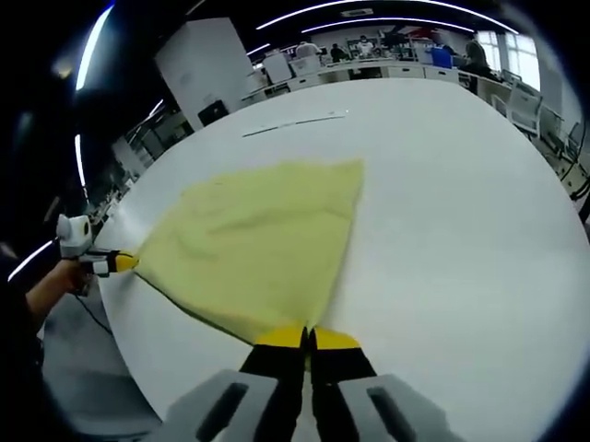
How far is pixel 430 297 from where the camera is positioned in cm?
10.9

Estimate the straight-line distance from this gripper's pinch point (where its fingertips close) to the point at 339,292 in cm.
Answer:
2.2

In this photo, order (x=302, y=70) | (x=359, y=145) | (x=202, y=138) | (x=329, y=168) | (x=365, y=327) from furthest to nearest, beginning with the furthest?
1. (x=302, y=70)
2. (x=202, y=138)
3. (x=359, y=145)
4. (x=329, y=168)
5. (x=365, y=327)

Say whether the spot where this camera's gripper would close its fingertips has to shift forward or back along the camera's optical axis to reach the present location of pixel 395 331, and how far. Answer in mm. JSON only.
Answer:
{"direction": "back", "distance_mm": 23}

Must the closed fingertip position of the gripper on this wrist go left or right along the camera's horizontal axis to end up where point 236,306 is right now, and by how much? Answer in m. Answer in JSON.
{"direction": "left", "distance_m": 0.064}

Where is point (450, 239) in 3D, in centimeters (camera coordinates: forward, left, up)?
(12.8, -12.1, -0.4)

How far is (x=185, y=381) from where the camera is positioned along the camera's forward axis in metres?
0.115

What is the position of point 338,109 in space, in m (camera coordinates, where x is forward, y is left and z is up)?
(0.408, -0.087, 0.318)

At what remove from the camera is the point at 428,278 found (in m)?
0.118

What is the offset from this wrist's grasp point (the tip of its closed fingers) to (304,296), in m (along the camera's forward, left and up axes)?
(0.001, 0.011, 0.014)

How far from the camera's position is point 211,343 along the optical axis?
136 mm

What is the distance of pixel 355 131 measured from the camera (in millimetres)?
294

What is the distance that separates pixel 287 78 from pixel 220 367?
8.577 feet

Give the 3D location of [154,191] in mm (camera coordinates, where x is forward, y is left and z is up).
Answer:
(541, 546, 159)

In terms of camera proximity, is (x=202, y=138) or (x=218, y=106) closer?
(x=202, y=138)

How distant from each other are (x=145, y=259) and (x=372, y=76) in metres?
5.131

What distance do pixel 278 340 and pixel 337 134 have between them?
32.1 centimetres

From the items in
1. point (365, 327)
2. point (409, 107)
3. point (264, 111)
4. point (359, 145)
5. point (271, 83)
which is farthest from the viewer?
point (271, 83)

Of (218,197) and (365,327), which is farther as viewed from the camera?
(218,197)

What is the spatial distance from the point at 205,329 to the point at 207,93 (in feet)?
10.229

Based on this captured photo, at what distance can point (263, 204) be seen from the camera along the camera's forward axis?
0.206m

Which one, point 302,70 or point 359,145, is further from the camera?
point 302,70

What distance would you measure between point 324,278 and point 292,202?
9.1 centimetres

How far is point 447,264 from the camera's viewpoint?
0.385 feet

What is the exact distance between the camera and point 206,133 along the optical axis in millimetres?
868

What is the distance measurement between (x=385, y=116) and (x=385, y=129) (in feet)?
0.238

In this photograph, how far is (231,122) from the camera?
30.77 inches
